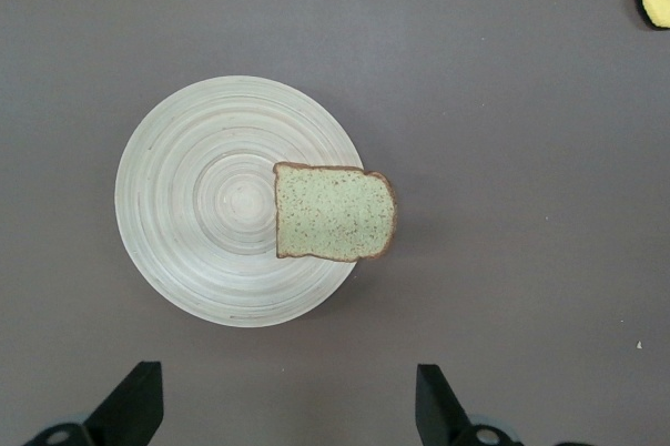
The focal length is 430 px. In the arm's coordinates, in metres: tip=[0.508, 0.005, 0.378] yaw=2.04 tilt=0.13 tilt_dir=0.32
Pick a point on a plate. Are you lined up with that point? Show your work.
Plate: at (195, 202)
Where the gripper would land: (315, 201)
Gap right in the picture ≈ -0.148 m
Gap up in the picture ≈ -0.007 m
Picture right, in the arm's axes = (cos(yaw), sin(yaw)) = (cos(2.04), sin(2.04)) = (-0.452, 0.892)
Picture up, in the arm's axes = (-sin(yaw), cos(yaw)) = (-0.892, -0.452)
Move = gap right × picture right + gap up × picture up = -0.148 × (-0.452, 0.892) + (-0.007) × (-0.892, -0.452) = (0.073, -0.129) m
Target = tip + move = (0.508, 0.005) + (0.073, -0.129) = (0.581, -0.124) m
Length of the move = √(0.073² + (-0.129)²) = 0.148 m
Lined up (within 0.02 m)? 0.148 ≥ 0.02, so no
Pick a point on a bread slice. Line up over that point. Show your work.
Bread slice: at (335, 211)
Where the gripper would land: (315, 201)
Gap right in the picture ≈ 0.024 m
Gap up in the picture ≈ -0.011 m
Picture right, in the arm's axes = (cos(yaw), sin(yaw)) = (cos(2.04), sin(2.04)) = (-0.452, 0.892)
Picture up, in the arm's axes = (-sin(yaw), cos(yaw)) = (-0.892, -0.452)
Move = gap right × picture right + gap up × picture up = 0.024 × (-0.452, 0.892) + (-0.011) × (-0.892, -0.452) = (-0.001, 0.026) m
Target = tip + move = (0.508, 0.005) + (-0.001, 0.026) = (0.507, 0.031) m
Length of the move = √((-0.001)² + 0.026²) = 0.026 m
Lined up already (within 0.02 m)? 0.026 ≥ 0.02, so no
